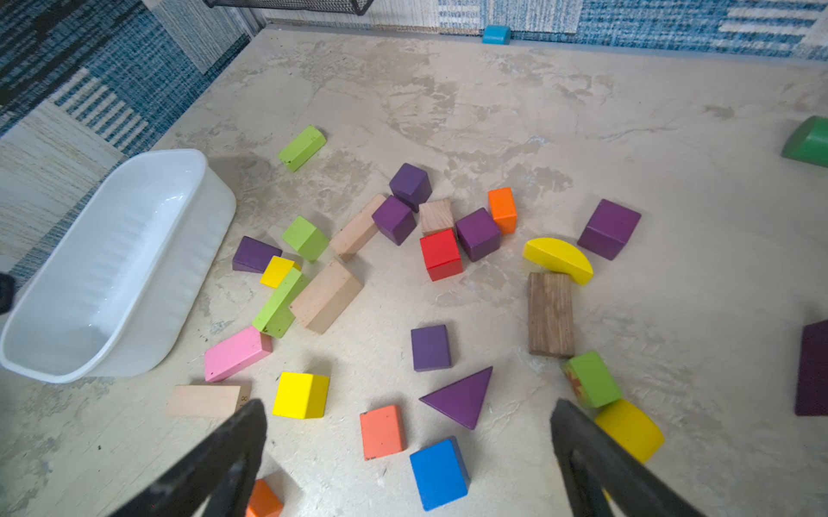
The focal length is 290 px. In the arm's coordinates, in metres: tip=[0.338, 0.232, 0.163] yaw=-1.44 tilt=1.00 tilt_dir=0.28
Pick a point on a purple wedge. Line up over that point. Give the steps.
Purple wedge: at (461, 396)
Where the gripper would land: (456, 429)
Offset right in the picture ≈ 0.009 m
Offset up in the picture ≈ 0.019 m
Picture right, in the arm's axes = (cos(yaw), sin(yaw)) = (cos(-1.44), sin(-1.44)) = (0.130, -0.991)
Picture up, in the arm's axes = (-sin(yaw), cos(yaw)) = (0.991, 0.130)
Move = offset right × picture right + offset up × picture up = 0.009 × (0.130, -0.991) + 0.019 × (0.991, 0.130) = (0.020, -0.006) m
Target = tip + move = (0.338, 0.232) + (0.020, -0.006) = (0.358, 0.226) m
Distance to move = √(0.020² + (-0.006)²) = 0.021 m
Lined up before the move (within 0.02 m)? 0.021 ≥ 0.02, so no
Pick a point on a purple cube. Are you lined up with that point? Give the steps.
Purple cube: at (429, 349)
Where the gripper would land: (456, 429)
Offset right in the picture ≈ -0.015 m
Offset up in the picture ≈ 0.052 m
Picture right, in the arm's axes = (cos(yaw), sin(yaw)) = (cos(-1.44), sin(-1.44)) = (0.130, -0.991)
Picture up, in the arm's axes = (-sin(yaw), cos(yaw)) = (0.991, 0.130)
Move = offset right × picture right + offset up × picture up = -0.015 × (0.130, -0.991) + 0.052 × (0.991, 0.130) = (0.050, 0.022) m
Target = tip + move = (0.338, 0.232) + (0.050, 0.022) = (0.388, 0.254) m
Distance to move = √(0.050² + 0.022²) = 0.055 m
Lined up (within 0.02 m)? 0.055 ≥ 0.02, so no
